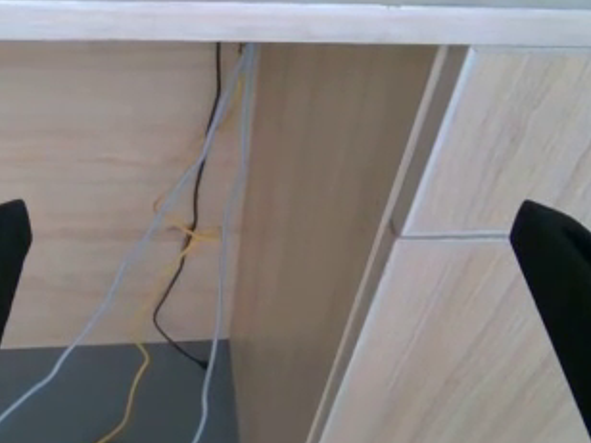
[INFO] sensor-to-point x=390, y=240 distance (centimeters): 41.9
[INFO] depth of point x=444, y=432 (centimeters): 59.4
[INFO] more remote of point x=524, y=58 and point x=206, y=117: point x=206, y=117
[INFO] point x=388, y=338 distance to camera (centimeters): 47.4
